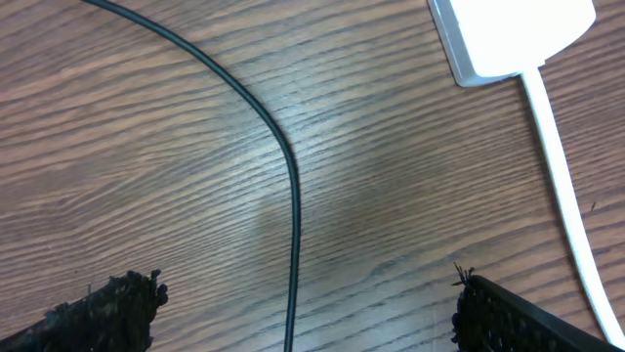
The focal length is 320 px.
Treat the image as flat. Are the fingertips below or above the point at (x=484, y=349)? Above.
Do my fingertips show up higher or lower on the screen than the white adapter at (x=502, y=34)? Lower.
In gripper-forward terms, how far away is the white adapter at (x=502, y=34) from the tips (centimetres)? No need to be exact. 9 cm.
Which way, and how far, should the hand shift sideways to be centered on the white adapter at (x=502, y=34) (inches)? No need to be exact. Right: 4 in.
